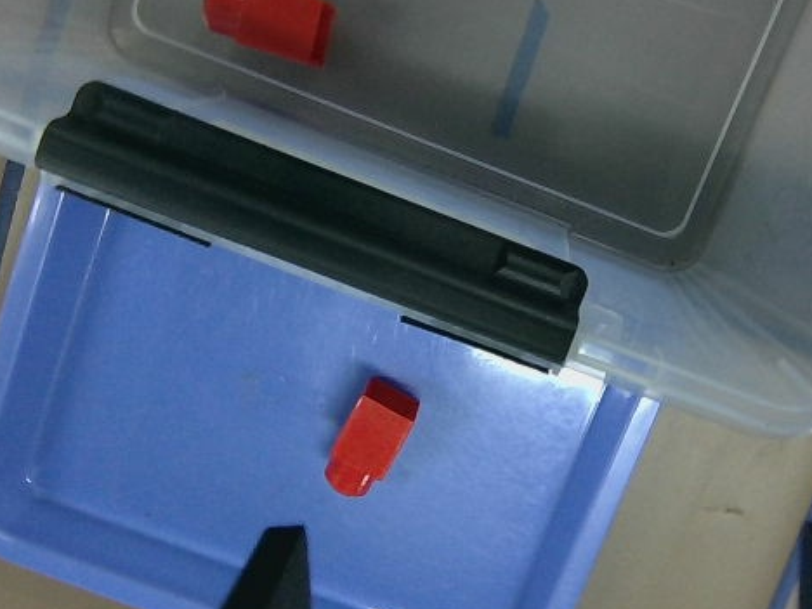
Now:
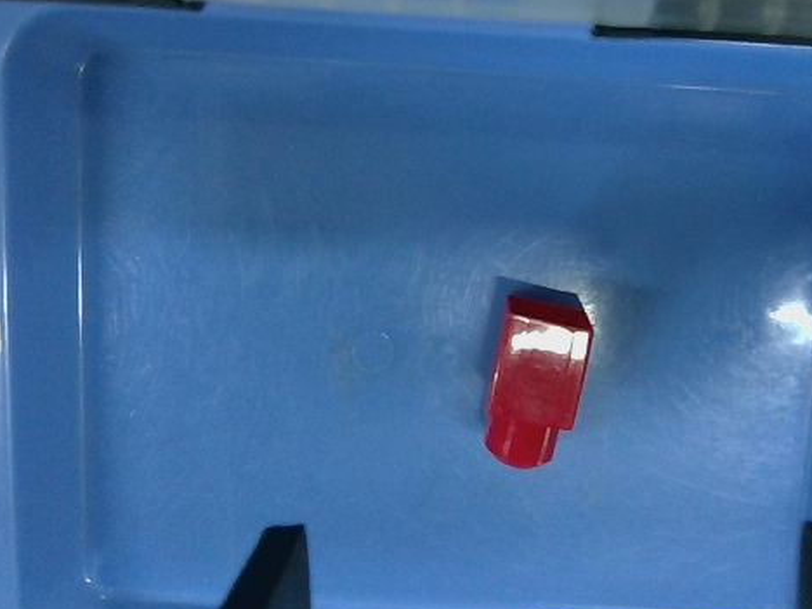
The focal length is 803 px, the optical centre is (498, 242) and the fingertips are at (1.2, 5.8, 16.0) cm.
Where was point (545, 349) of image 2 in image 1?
[378, 425]
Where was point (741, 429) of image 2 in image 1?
[500, 510]
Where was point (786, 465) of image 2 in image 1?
[523, 542]
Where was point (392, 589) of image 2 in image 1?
[236, 546]
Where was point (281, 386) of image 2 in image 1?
[201, 391]
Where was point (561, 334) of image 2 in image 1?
[391, 418]
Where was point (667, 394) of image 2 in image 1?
[458, 473]
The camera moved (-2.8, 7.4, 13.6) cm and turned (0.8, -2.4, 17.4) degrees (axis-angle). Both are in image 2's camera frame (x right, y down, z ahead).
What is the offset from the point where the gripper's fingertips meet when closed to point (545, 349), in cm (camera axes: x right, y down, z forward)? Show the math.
Match in image 1: (378, 425)
Lens distortion: small
With the camera's turn undone = (378, 425) rotated by (-0.8, 2.4, -17.4) degrees = (473, 458)
Parallax in y = 458 - 349 = 109 px
Pixels from centre = 458 - 242 = 216 px
Depth = (focal length × move down - pixels from centre × move ahead) / parallax = (803 × 7.4 - 216 × 13.6) / 109 = (5942.2 - 2937.6) / 109 = 3004.6 / 109 = 27.6 cm
Right of the camera = (x - centre x) × depth / focal length = (545 - 498) × 27.6 / 803 = 1.6 cm
Down from the camera = (y - centre y) × depth / focal length = (349 - 242) × 27.6 / 803 = 3.7 cm
From the fingertips = (right, down, depth) - fingertips = (1.6, 3.7, 27.6) - (1.2, 5.8, 16.0) = (0.4, -2.1, 11.6) cm
Between the fingers? no
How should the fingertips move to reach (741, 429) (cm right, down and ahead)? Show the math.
Match in image 1: (500, 510)
Lens distortion: small
With the camera's turn undone = (500, 510) rotated by (-0.8, 2.4, -17.4) degrees = (616, 505)
Parallax in x = 616 - 741 = -125 px
Pixels from centre = 616 - 498 = 118 px
Depth = (focal length × move right - pixels from centre × move ahead) / parallax = (803 × (-2.8) - 118 × 13.6) / (-125) = (-2248.4 - 1604.8) / (-125) = -3853.2 / (-125) = 30.8 cm
Right of the camera = (x - centre x) × depth / focal length = (741 - 498) × 30.8 / 803 = 9.3 cm
Down from the camera = (y - centre y) × depth / focal length = (429 - 242) × 30.8 / 803 = 7.2 cm
From the fingertips = (right, down, depth) - fingertips = (9.3, 7.2, 30.8) - (1.2, 5.8, 16.0) = (8.1, 1.4, 14.8) cm
Between the fingers? no
